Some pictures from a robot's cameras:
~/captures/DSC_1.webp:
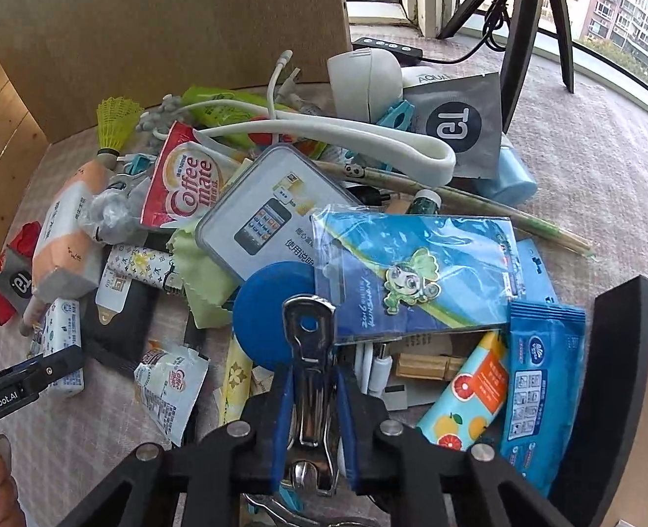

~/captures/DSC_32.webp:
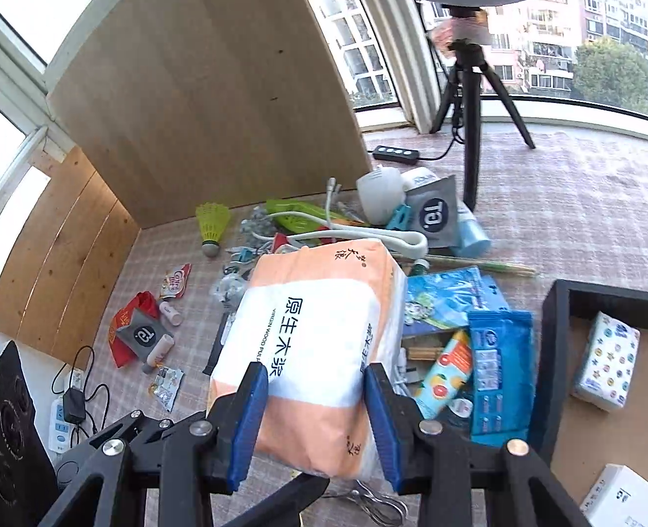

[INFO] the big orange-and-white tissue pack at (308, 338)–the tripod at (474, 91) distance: 288mm
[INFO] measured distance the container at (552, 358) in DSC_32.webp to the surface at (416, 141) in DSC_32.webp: 346mm
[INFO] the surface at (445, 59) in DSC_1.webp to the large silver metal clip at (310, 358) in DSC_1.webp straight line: 295mm
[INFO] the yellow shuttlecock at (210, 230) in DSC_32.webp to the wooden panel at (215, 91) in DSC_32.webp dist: 209mm
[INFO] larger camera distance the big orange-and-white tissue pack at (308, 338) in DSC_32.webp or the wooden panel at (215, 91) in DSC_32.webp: the wooden panel
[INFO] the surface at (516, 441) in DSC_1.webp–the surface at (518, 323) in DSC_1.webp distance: 60mm
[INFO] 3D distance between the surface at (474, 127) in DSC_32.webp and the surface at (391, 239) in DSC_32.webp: 155mm
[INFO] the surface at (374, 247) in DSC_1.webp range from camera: 131mm
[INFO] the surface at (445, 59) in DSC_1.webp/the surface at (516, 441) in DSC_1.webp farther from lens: the surface at (445, 59) in DSC_1.webp
